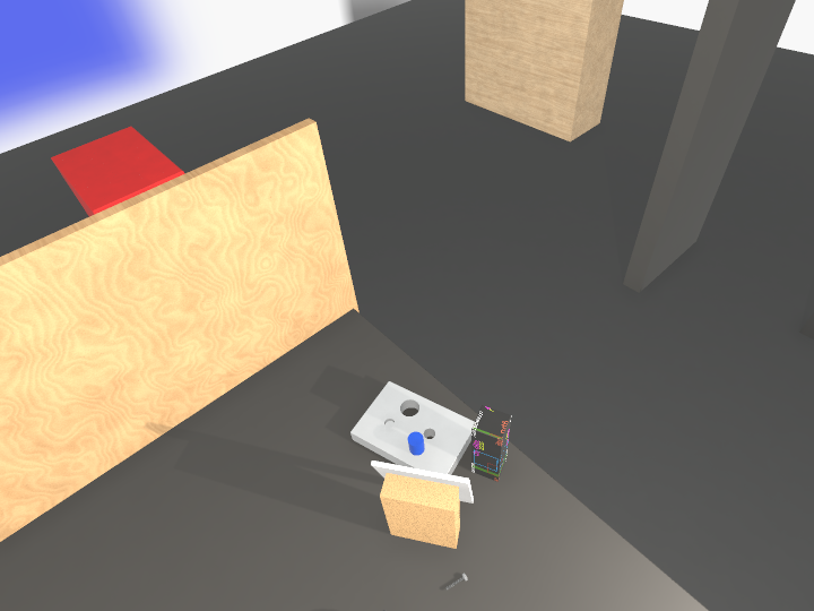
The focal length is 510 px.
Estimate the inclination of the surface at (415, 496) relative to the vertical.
about 89°
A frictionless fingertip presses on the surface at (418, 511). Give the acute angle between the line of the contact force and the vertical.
about 90°
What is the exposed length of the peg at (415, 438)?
about 3 centimeters
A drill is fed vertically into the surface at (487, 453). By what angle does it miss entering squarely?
about 90°
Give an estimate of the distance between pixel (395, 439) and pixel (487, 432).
about 18 centimeters
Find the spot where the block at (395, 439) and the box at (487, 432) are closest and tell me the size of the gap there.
about 2 centimeters
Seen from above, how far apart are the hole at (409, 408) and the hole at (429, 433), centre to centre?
about 6 centimeters
